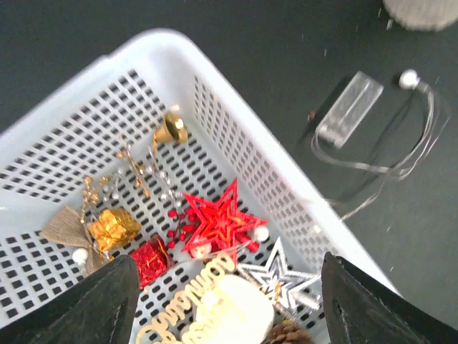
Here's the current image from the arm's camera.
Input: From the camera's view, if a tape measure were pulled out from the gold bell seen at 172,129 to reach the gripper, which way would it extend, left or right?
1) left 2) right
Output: 2)
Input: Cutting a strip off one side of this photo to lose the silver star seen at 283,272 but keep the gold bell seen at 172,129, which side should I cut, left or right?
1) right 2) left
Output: 1)
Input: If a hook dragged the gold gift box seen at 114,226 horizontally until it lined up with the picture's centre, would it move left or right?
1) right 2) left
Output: 1)
